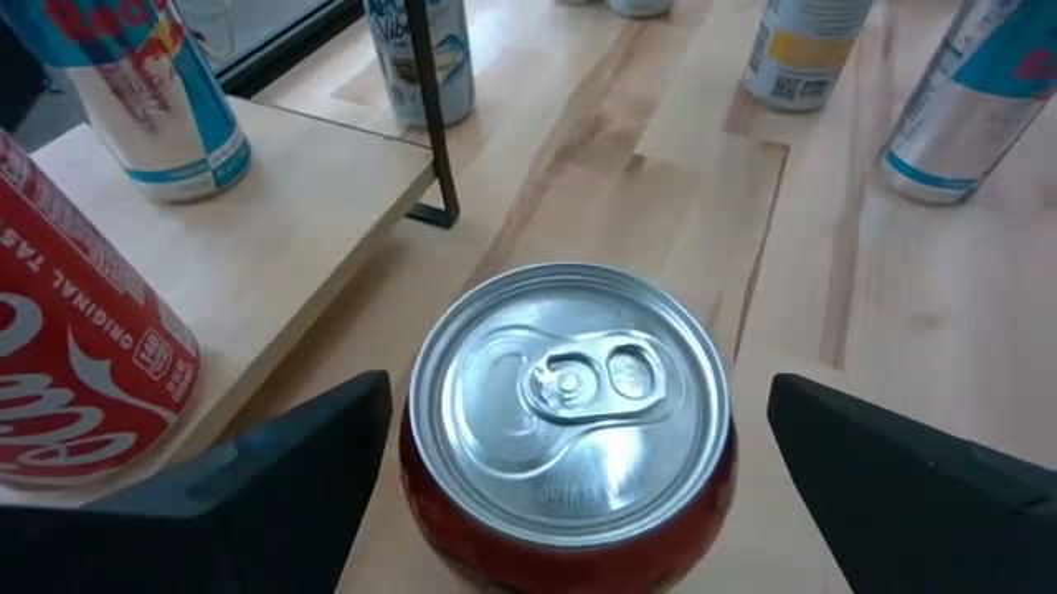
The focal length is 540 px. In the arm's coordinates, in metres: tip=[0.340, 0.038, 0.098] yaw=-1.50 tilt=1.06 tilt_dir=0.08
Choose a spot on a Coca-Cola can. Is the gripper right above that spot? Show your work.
Coca-Cola can: at (66, 345)
Spot straight below the gripper: (582, 395)
Error right in the picture: about -0.124 m
Error up in the picture: about 0.018 m
Picture right, in the arm's axes = (cos(yaw), sin(yaw)) = (cos(-1.50), sin(-1.50)) = (0.071, -0.997)
Picture up, in the arm's axes = (-sin(yaw), cos(yaw)) = (0.997, 0.071)
Move = error right * picture right + error up * picture up = -0.124 * (0.071, -0.997) + 0.018 * (0.997, 0.071) = (0.009, 0.125) m
New position = tip + move = (0.340, 0.038) + (0.009, 0.125) = (0.349, 0.163) m
Distance to move = sqrt(0.009^2 + 0.125^2) = 0.125 m
Lined up (within 0.02 m)? 0.125 >= 0.02, so no
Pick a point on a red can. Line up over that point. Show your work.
Red can: at (572, 419)
Spot straight below the gripper: (582, 395)
Error right in the picture: about -0.004 m
Error up in the picture: about -0.016 m
Picture right, in the arm's axes = (cos(yaw), sin(yaw)) = (cos(-1.50), sin(-1.50)) = (0.071, -0.997)
Picture up, in the arm's axes = (-sin(yaw), cos(yaw)) = (0.997, 0.071)
Move = error right * picture right + error up * picture up = -0.004 * (0.071, -0.997) + (-0.016) * (0.997, 0.071) = (-0.016, 0.003) m
New position = tip + move = (0.340, 0.038) + (-0.016, 0.003) = (0.324, 0.041) m
Distance to move = sqrt((-0.016)^2 + 0.003^2) = 0.016 m
Lined up already (within 0.02 m)? 0.016 < 0.02, so yes
